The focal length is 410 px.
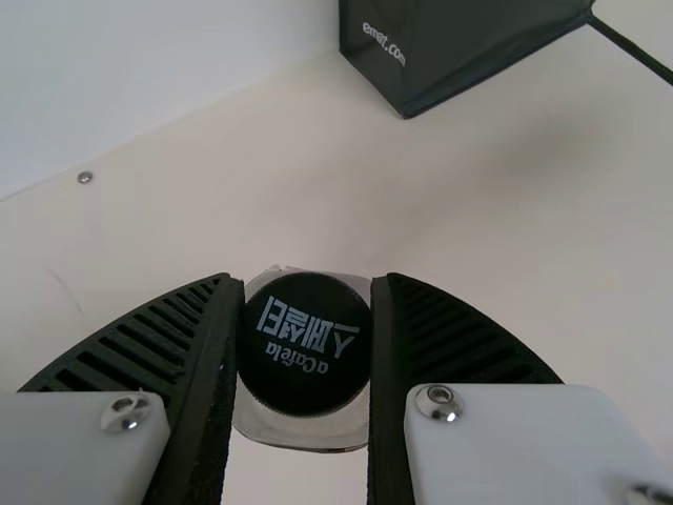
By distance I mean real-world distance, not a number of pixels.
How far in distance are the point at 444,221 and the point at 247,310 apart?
0.307 m

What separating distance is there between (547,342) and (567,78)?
0.311m

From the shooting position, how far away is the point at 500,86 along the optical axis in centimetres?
46.0

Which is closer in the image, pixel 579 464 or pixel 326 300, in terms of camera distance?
pixel 579 464

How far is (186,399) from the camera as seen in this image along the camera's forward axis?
7.7cm

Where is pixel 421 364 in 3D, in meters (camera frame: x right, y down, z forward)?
(0.018, 0.025, 0.085)

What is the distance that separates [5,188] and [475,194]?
1.509 ft

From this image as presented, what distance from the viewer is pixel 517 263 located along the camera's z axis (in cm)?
36.9

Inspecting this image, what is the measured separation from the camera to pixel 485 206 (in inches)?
15.51

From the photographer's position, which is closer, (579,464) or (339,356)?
(579,464)

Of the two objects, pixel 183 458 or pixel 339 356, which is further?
pixel 339 356

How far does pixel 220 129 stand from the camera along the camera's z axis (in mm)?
438

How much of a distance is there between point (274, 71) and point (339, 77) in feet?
0.241

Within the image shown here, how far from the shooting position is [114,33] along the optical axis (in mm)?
344

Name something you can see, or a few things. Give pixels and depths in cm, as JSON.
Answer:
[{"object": "black cap", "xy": [305, 341], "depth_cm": 10.9}]

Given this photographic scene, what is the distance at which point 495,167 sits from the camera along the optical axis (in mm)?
413

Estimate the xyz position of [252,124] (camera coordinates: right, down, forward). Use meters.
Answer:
(-0.090, -0.131, 0.441)

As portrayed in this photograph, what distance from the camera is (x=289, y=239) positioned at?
15.05 inches
